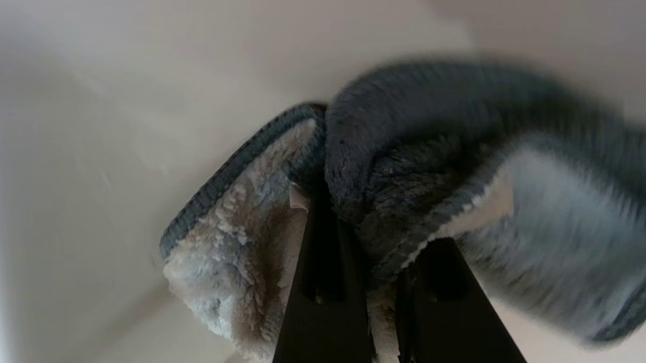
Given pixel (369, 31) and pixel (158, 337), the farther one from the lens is pixel (158, 337).
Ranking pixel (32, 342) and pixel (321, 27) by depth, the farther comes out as pixel (32, 342).
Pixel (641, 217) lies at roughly 138 millimetres from the camera.
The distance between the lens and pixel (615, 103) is 135 millimetres.
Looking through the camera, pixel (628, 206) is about 137 millimetres away.
